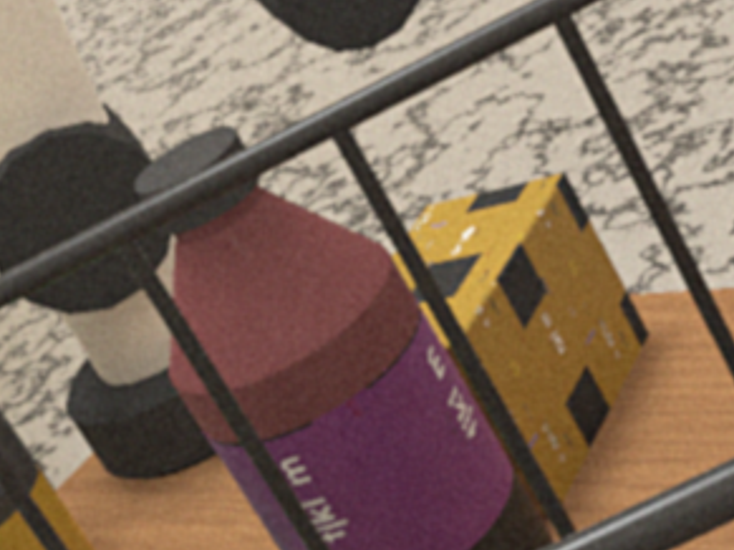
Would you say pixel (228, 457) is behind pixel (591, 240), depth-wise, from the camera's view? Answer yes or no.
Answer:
No
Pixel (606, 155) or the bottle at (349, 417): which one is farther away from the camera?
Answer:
Pixel (606, 155)
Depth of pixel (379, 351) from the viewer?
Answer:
49.7 cm
